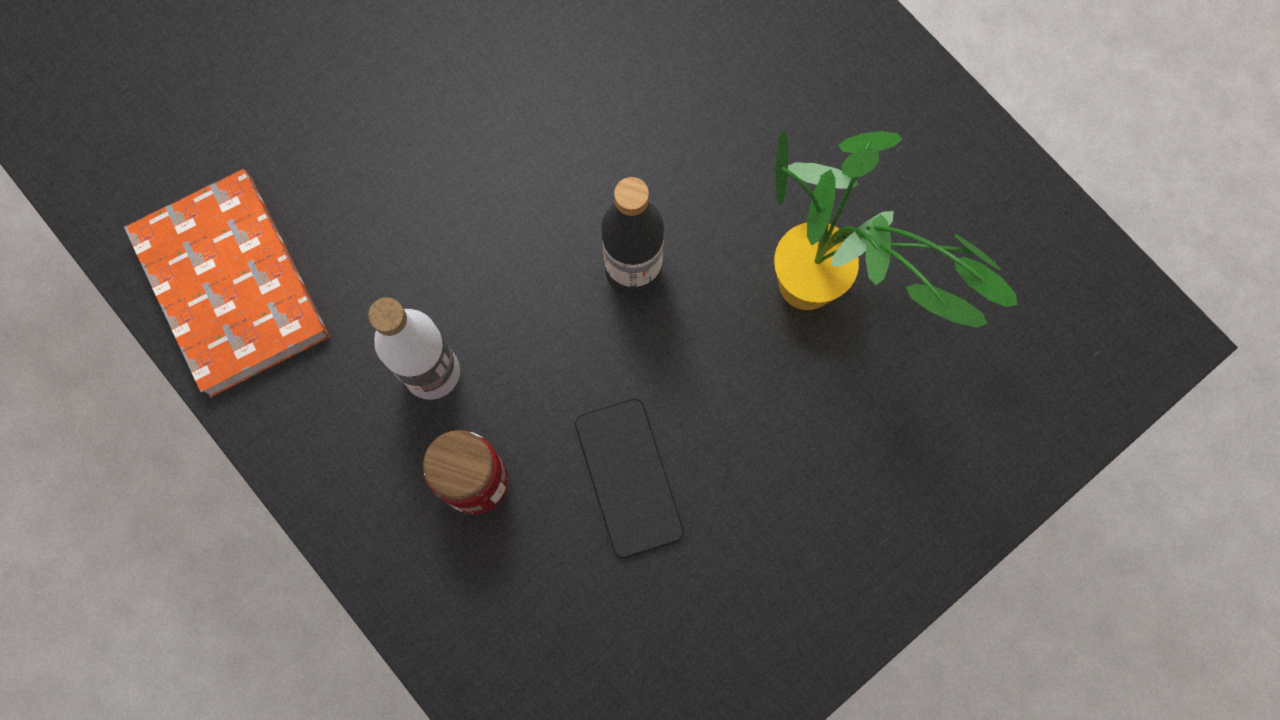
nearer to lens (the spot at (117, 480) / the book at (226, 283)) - The book at (226, 283)
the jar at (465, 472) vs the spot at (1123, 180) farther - The spot at (1123, 180)
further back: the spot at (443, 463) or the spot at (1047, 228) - The spot at (1047, 228)
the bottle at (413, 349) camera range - 112cm
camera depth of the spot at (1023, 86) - 218cm
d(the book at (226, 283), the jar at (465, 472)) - 35cm
